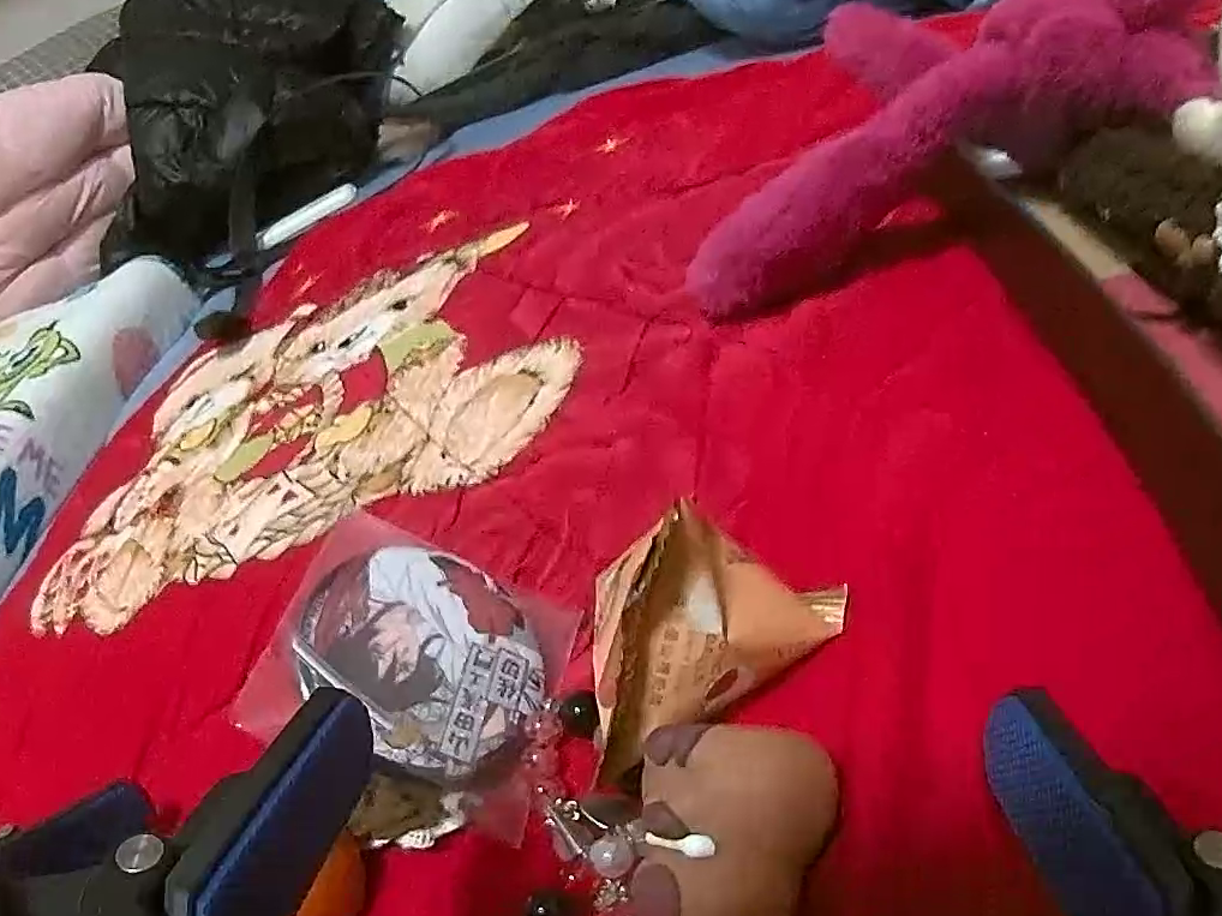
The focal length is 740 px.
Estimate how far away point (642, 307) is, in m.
0.291
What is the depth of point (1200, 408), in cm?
10.9
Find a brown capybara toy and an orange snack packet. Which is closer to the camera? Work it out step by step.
Brown capybara toy: at (742, 818), depth ≈ 10.7 cm
Orange snack packet: at (694, 638), depth ≈ 13.0 cm
Depths: 10.7 < 13.0
Answer: brown capybara toy
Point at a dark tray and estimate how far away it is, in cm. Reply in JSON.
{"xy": [1162, 383], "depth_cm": 12.4}
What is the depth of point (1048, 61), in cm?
18.4
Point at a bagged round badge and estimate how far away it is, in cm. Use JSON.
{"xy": [424, 668], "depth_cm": 14.8}
